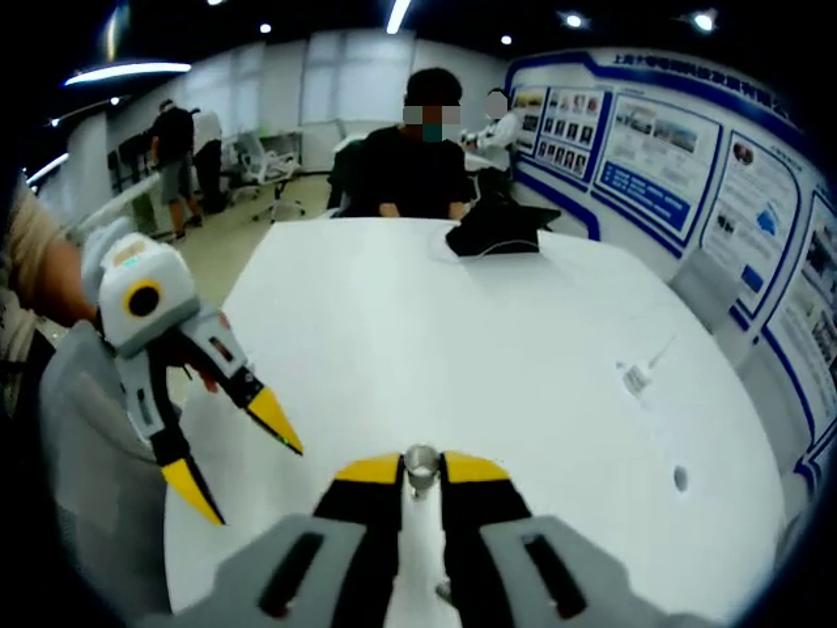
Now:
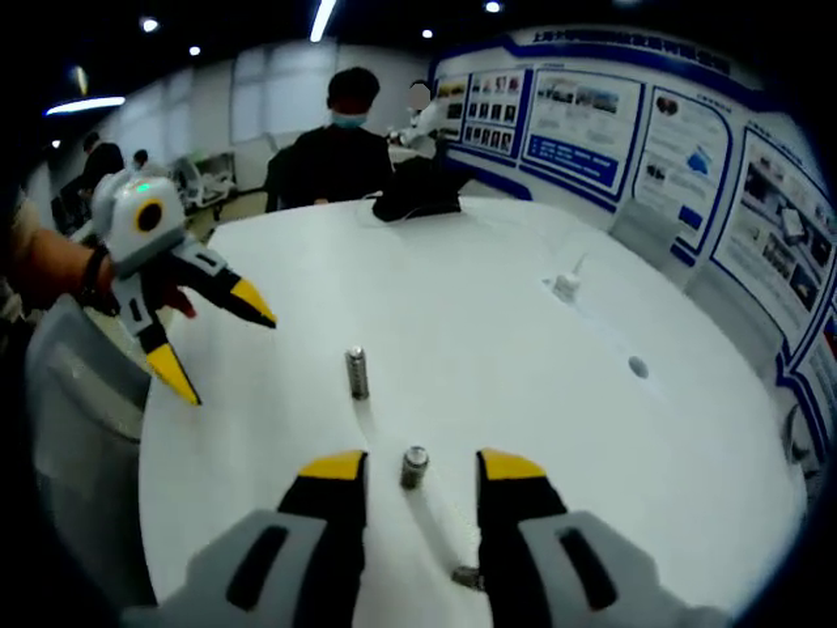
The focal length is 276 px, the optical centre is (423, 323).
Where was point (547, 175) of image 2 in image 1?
[617, 207]
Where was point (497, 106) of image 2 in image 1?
[574, 125]
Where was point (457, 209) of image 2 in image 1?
[535, 250]
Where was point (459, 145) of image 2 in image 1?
[532, 160]
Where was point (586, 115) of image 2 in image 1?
[663, 150]
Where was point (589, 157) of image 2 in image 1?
[661, 195]
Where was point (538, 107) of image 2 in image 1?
[615, 134]
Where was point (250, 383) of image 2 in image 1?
[291, 458]
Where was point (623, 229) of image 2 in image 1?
[685, 280]
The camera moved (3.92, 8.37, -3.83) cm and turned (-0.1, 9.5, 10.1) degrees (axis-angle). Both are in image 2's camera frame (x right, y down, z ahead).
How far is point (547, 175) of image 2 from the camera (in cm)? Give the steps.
Same point in image 1: (617, 207)
Lens distortion: too large to triangulate
Estimated depth ≈ 210.1 cm
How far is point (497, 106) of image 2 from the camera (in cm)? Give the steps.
Same point in image 1: (574, 125)
Lens distortion: too large to triangulate
Estimated depth ≈ 230.2 cm
